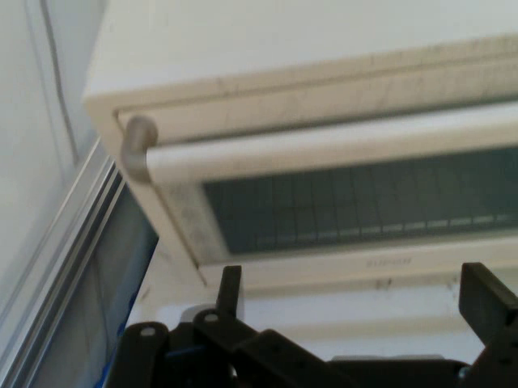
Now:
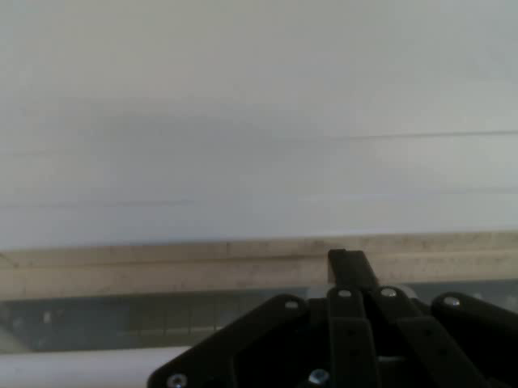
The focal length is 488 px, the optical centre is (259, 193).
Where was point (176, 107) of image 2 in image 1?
out of view
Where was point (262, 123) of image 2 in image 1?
out of view
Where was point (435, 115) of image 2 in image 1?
out of view
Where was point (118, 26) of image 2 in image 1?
out of view
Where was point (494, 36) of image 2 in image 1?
out of view
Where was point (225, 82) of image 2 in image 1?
out of view
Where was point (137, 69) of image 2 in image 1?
out of view
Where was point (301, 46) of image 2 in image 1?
out of view
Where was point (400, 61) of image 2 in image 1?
out of view
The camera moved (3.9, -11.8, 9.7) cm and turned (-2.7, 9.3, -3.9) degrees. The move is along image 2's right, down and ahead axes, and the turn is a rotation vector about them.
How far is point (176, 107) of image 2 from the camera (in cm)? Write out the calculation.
Same point in image 1: out of view, so can't triangulate
Estimated depth ≈ 26.9 cm
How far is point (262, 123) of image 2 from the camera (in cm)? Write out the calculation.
Same point in image 1: out of view, so can't triangulate
Estimated depth ≈ 26.2 cm
